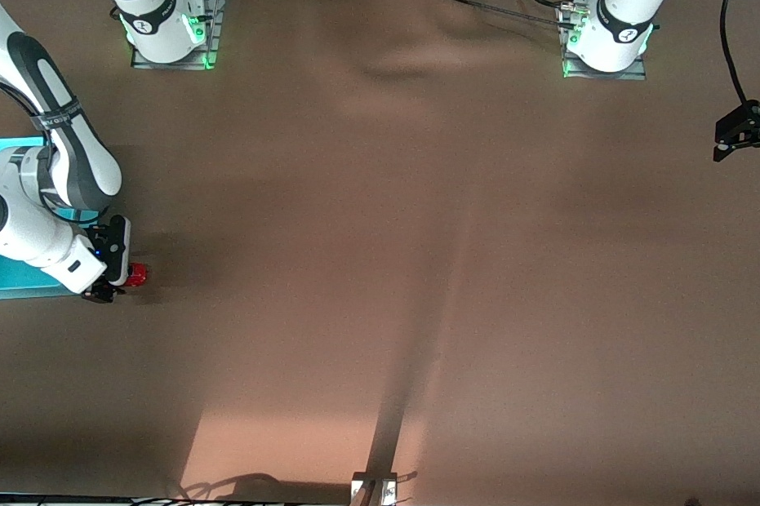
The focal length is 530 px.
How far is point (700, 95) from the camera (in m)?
1.22
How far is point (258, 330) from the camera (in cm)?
105.5
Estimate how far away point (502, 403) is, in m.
1.01
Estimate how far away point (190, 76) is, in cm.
124.4
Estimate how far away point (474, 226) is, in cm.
112.3
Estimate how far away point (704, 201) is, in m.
1.14
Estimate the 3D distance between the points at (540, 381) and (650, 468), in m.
0.24
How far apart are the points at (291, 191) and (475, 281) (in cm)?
43.7
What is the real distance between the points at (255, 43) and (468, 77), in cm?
51.3
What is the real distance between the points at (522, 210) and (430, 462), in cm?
54.5
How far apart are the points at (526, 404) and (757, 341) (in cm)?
47.9
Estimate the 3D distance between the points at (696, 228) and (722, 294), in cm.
14.4
